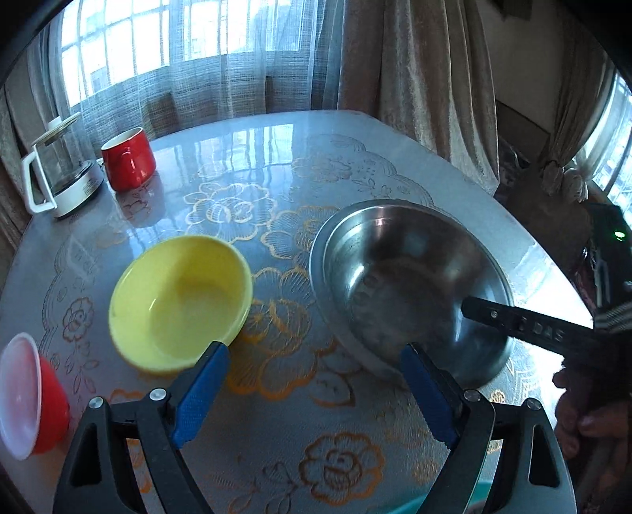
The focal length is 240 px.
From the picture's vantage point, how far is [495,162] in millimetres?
964

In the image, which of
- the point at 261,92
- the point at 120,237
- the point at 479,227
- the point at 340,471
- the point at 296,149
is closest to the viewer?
the point at 340,471

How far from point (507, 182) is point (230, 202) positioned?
2.074m

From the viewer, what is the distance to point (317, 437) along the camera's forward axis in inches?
5.36

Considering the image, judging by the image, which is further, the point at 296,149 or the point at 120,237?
the point at 296,149

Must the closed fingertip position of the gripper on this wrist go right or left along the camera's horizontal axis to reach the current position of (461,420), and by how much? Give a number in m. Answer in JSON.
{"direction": "right", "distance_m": 0.050}

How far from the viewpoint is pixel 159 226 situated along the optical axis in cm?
24.4

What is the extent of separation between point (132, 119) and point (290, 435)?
915mm

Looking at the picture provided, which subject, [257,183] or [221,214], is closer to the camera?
[221,214]

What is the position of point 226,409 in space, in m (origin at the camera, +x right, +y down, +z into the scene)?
(-0.060, 0.092, 0.142)

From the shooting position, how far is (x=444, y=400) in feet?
0.220

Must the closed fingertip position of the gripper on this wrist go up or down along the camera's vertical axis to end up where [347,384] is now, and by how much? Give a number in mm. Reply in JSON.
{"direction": "down", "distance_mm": 43}

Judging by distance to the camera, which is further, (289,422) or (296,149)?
(296,149)

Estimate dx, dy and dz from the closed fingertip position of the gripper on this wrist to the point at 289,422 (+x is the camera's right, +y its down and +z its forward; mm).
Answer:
(-16, 64, 10)

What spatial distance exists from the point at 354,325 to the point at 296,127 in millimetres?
464

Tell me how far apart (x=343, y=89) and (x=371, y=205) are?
2.462 ft

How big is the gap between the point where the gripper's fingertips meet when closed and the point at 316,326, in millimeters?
58

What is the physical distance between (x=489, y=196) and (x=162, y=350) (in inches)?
22.04

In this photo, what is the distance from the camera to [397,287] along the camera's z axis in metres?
0.213

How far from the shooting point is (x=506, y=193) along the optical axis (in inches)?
55.56

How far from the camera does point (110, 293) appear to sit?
18.3cm

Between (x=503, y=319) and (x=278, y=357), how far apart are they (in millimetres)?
167

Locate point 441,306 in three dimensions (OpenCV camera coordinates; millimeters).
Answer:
(118, 28, 202)

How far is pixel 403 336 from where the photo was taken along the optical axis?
0.187m

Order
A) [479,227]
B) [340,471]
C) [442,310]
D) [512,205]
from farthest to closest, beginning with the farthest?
1. [512,205]
2. [479,227]
3. [442,310]
4. [340,471]

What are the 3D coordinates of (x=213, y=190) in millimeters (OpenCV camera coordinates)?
(-133, -113, 291)

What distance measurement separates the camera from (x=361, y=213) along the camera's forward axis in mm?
196
